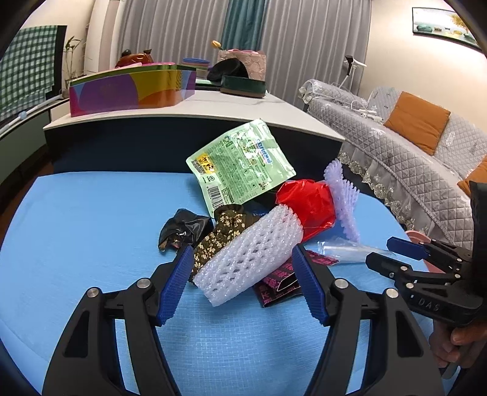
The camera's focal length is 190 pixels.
Operator: Estimate the camera's range to the green packet. Use mm. Just the number.
Robot: 228
Operator: How much distance separates the camera from the red plastic bag, in mm? Just the number.
Robot: 191
Operator: What's the grasp width for the green packet, in mm? Just the number.
Robot: 112
